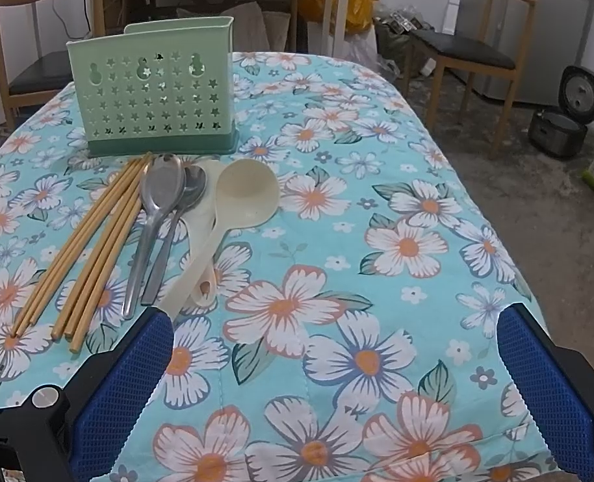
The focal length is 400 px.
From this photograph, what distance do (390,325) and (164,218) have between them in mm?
209

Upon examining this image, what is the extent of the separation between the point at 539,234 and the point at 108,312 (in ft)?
4.088

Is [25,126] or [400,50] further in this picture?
[400,50]

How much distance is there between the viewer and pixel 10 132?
3.079 feet

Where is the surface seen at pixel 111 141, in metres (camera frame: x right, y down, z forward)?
(-0.219, -0.109, 0.421)

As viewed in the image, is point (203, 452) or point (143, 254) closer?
point (203, 452)

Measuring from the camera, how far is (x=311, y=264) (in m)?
0.295

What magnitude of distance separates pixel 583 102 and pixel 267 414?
193.5 centimetres

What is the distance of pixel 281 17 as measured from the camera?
158.7 cm

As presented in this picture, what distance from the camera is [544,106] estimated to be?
195.3cm

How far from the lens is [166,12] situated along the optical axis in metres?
1.805

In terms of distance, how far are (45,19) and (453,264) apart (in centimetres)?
238.1

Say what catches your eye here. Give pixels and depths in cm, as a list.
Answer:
- floral tablecloth (360, 295): 27.1 cm
- green perforated utensil holder (159, 95): 39.0 cm
- rice cooker (564, 119): 148.4 cm

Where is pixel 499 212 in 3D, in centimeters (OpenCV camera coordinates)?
(66.3, -8.4, 119.4)

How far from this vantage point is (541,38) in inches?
65.73

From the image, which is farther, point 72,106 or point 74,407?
point 72,106

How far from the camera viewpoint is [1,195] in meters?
0.349

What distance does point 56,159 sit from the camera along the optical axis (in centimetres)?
41.3
